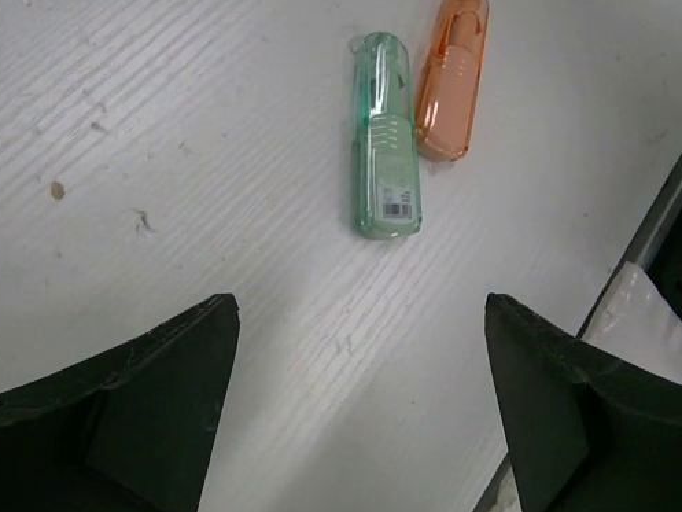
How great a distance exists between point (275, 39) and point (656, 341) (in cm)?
25.2

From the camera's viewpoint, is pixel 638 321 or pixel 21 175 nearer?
pixel 21 175

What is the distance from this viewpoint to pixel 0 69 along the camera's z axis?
0.172 m

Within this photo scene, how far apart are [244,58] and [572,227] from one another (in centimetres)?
17.9

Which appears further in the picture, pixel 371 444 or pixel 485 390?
pixel 485 390

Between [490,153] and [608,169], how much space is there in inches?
3.24

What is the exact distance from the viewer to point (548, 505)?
0.303 ft

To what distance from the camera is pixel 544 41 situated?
0.880ft

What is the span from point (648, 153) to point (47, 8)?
0.980ft

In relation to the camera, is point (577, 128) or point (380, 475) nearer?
point (380, 475)

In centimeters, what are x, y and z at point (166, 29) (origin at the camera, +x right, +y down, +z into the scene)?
(-6.2, -8.0, 19.3)

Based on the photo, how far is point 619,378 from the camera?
0.270ft

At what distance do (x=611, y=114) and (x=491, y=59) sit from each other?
3.36 inches

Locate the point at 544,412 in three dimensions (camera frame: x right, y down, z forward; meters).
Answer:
(0.036, 0.028, 0.094)

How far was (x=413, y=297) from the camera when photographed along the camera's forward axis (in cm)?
22.8

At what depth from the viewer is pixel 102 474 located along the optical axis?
80 millimetres

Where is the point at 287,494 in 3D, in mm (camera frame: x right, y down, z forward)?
(-20, 88, 200)

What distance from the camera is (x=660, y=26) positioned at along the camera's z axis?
309 mm

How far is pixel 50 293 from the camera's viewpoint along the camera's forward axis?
17.4 centimetres

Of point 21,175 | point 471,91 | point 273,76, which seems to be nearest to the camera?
point 21,175

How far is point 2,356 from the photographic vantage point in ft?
0.551

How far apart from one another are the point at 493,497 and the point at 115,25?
0.799 feet

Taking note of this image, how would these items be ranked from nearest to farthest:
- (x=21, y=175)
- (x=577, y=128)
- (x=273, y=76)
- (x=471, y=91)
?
(x=21, y=175), (x=273, y=76), (x=471, y=91), (x=577, y=128)
